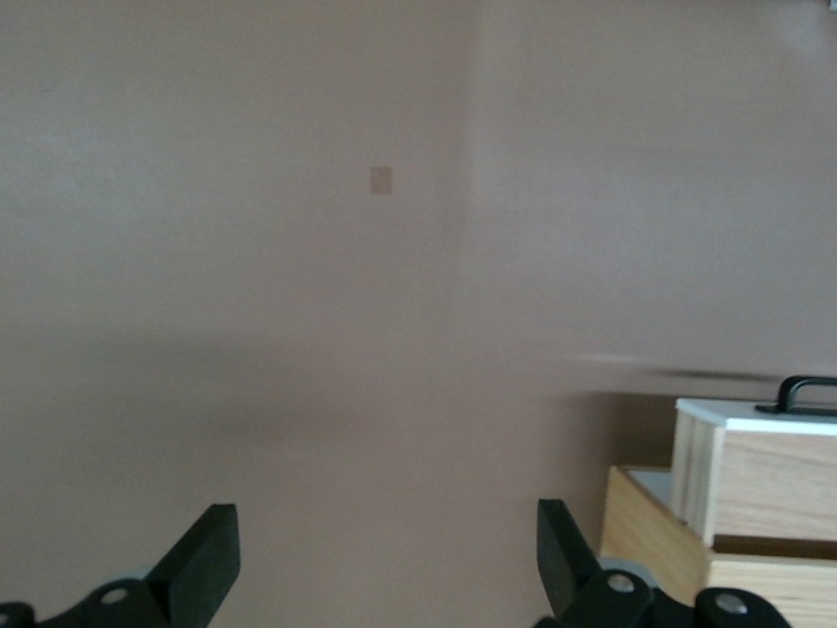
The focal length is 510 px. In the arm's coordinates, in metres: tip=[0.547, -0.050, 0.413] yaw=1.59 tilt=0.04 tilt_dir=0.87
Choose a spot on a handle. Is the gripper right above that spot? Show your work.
Handle: at (791, 385)
Going straight down, the gripper lands at: (404, 333)
Gap right in the picture ≈ 0.337 m
Gap up in the picture ≈ -0.031 m
Picture right, in the arm's axes = (cos(yaw), sin(yaw)) = (cos(1.59), sin(1.59)) = (-0.019, 1.000)
Picture up, in the arm's axes = (-sin(yaw), cos(yaw)) = (-1.000, -0.019)
Move = gap right · picture right + gap up · picture up = 0.337 · (-0.019, 1.000) + (-0.031) · (-1.000, -0.019) = (0.025, 0.338) m
Goal = tip + move = (0.547, -0.050) + (0.025, 0.338) = (0.572, 0.288) m
Length of the move = √(0.025² + 0.338²) = 0.339 m
Lined up (within 0.02 m)? 0.339 ≥ 0.02, so no
